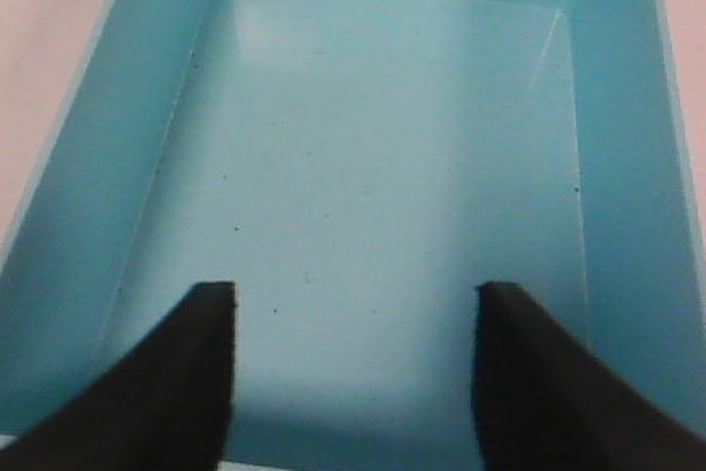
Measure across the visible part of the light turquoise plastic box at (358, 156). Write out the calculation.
Actual span: about 23.2 cm
Edges: (60, 127), (688, 189)
Span in the image = sqrt((688 - 60)^2 + (189 - 127)^2) = 631 px
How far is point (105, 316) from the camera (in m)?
0.349
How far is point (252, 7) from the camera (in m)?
0.466
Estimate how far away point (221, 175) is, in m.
0.398
